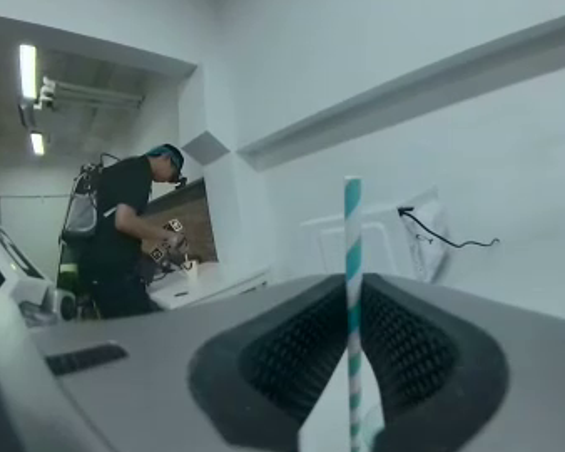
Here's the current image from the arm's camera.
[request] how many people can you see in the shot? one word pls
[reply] One
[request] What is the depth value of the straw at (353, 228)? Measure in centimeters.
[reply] Around 10.0 cm.
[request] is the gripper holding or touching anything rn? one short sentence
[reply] It appears to be holding a teal-and-white striped straw between its black textured fingers.
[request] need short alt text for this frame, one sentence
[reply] A wrist-camera view of a striped straw between gripper fingers, with a person in dark clothes working at a counter in a white room.
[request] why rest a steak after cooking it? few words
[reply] So the juices redistribute
